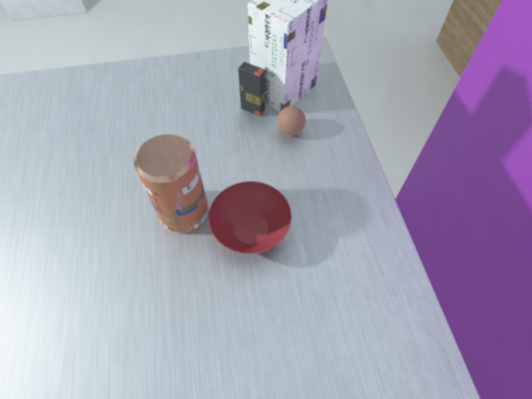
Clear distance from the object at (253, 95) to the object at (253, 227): 15cm
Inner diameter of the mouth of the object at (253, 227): 10cm
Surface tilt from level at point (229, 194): 58 deg
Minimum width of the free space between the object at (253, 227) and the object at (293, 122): 11cm
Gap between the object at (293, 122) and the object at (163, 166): 15cm
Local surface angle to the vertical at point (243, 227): 90 deg
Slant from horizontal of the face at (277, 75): 90 deg
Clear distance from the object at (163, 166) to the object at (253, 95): 17cm
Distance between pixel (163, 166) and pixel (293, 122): 22cm
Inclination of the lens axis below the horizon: 58 deg
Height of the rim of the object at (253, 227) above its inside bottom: 3cm
